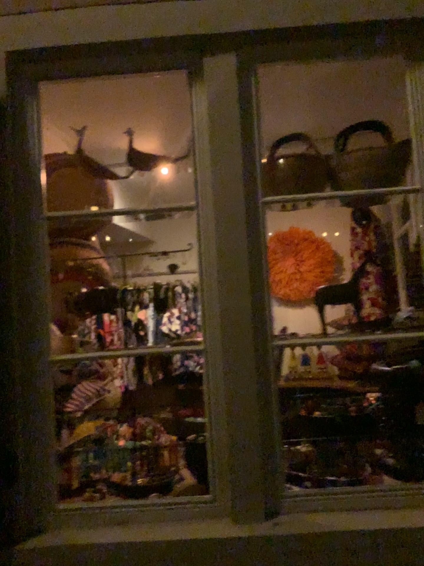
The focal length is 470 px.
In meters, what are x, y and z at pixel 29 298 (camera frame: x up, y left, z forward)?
(-0.07, 0.59, 1.54)

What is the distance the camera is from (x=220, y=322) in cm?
150

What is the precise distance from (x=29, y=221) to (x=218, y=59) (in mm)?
816

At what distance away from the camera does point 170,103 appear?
2.52 meters

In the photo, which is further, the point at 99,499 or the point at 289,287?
the point at 289,287

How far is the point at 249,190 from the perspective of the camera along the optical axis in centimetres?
153

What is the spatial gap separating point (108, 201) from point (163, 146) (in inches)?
24.3

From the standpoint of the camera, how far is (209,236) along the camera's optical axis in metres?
1.53

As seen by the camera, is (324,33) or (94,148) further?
(94,148)

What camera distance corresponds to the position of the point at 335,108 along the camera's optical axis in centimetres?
257

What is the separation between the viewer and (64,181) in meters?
2.31

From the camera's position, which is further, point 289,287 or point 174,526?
point 289,287

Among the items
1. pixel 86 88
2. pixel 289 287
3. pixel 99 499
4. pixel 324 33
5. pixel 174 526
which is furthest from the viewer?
pixel 289 287

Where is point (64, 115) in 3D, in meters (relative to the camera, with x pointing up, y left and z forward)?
(0.85, 0.77, 2.50)

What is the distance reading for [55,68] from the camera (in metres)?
1.59

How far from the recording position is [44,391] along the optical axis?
5.11 feet

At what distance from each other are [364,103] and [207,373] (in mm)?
1779

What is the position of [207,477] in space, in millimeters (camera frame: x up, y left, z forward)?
(-689, 12, 1632)

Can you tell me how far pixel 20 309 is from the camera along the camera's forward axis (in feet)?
4.98

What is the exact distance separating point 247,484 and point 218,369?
0.36 meters

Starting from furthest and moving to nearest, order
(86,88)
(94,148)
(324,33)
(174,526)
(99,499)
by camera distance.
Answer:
1. (94,148)
2. (86,88)
3. (99,499)
4. (324,33)
5. (174,526)

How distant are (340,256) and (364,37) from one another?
2.70m

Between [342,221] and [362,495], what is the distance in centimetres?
277
